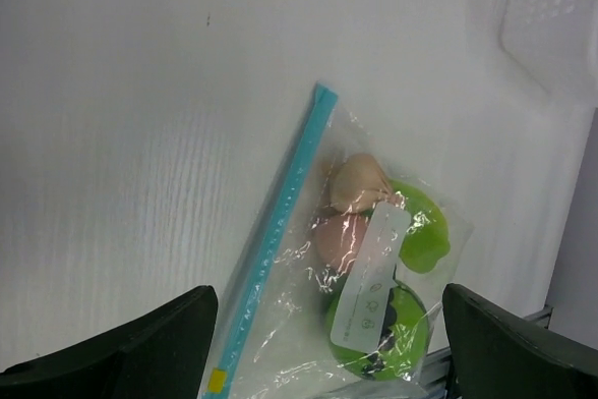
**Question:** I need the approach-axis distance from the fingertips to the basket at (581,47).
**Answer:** 27.6cm

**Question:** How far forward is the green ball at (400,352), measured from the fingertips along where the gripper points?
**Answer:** 4.6cm

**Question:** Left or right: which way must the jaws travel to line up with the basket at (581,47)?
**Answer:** right

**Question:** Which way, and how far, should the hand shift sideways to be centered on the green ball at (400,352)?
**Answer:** right by 5.3cm

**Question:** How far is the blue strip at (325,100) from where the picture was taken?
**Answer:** 28.1cm

